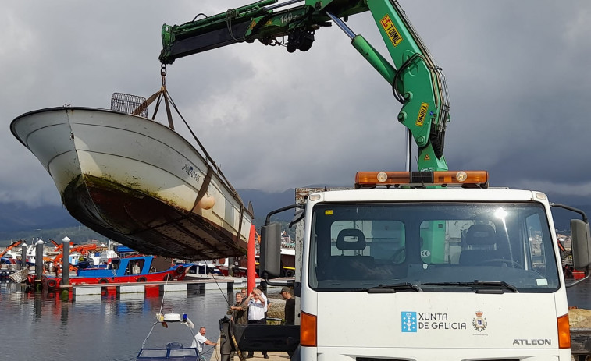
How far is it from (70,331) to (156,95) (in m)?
15.4

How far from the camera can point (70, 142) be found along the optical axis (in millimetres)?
9492

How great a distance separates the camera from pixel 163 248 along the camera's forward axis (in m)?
12.7

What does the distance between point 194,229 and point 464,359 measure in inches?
314

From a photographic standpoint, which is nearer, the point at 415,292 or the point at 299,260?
the point at 415,292

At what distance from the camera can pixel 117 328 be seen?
23.3 m

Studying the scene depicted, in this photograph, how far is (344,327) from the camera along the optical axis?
13.7 feet

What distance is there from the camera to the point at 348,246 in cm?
457

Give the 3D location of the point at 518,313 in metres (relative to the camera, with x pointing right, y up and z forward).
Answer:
(1.59, -0.96, 4.09)

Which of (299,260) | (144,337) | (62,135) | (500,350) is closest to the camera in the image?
(500,350)

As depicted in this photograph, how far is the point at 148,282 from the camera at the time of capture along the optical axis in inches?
1506

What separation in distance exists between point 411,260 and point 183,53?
8503 millimetres

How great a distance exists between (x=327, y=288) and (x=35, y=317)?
2644 cm

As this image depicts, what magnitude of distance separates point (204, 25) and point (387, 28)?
4.26 metres

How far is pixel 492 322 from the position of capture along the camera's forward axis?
4.08 m

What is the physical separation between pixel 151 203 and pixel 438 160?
5.07 meters

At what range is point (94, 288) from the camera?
35.9 meters

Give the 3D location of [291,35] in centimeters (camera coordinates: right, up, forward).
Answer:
(-7, 268, 1052)

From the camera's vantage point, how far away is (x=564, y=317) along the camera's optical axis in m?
4.12

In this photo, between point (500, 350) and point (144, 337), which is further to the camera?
point (144, 337)

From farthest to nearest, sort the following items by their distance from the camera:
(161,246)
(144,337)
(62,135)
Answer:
(144,337), (161,246), (62,135)

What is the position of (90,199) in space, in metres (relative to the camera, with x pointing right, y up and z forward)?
(-3.57, -0.33, 9.92)

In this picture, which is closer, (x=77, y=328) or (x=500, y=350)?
(x=500, y=350)
